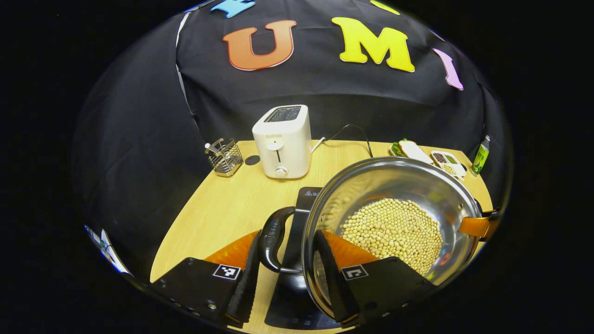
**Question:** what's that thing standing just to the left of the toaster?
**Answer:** it's a small dark wire basket.

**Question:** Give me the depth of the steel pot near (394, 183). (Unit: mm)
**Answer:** 192 millimetres

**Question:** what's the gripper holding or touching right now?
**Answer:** looks like the metal pot, near its black handle

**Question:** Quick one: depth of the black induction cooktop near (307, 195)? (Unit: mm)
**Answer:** 276 millimetres

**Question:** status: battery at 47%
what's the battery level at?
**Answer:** the battery is at 47%.

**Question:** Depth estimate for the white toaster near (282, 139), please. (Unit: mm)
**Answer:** 296 millimetres

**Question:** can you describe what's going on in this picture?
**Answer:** it's a fisheye view of a light wooden table with kitchen things on it, and a gripper with orange and black fingers reaching in from the bottom. there's a metal pot of small beige beans or similar round bits, a white toaster and a small wire basket. a black cloth with colorful letters hangs behind the table.

